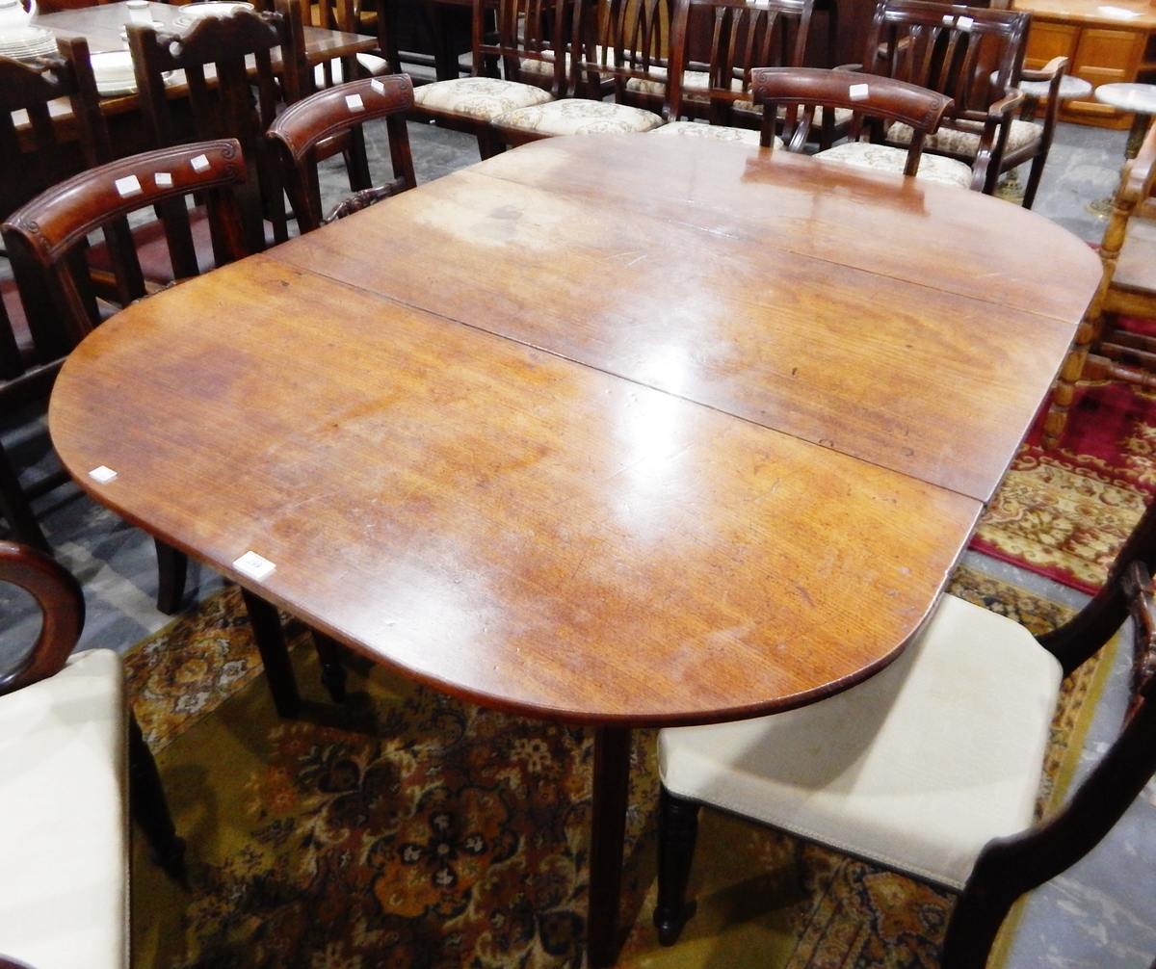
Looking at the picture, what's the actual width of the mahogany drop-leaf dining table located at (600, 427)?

approx. 1.19 meters

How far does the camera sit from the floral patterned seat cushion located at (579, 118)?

approx. 3.33 meters

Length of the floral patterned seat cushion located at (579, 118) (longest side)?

approx. 0.45 meters

